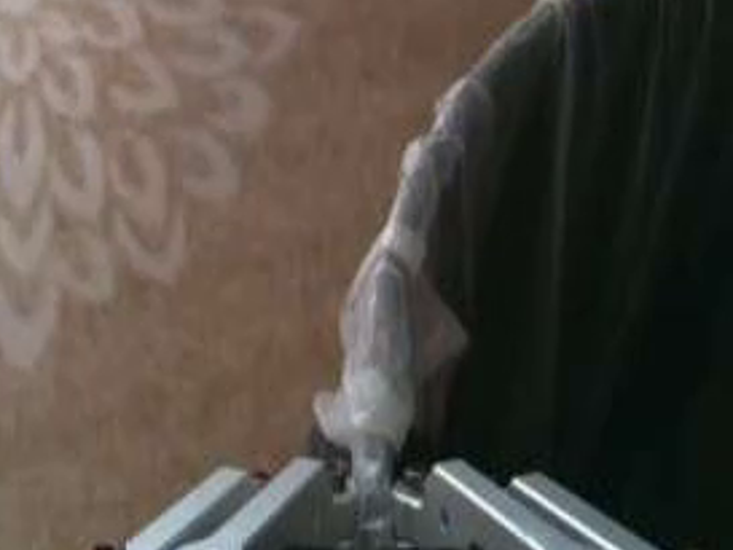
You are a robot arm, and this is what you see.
Q1. Depth to point (353,55), please.
a. 0.295 m b. 0.636 m
A1. b. 0.636 m

Q2. depth of point (310,60)
a. 0.984 m b. 1.526 m c. 0.635 m
A2. c. 0.635 m

Q3. depth of point (175,476)
a. 2.651 m b. 0.529 m c. 0.906 m d. 1.549 m
A3. b. 0.529 m

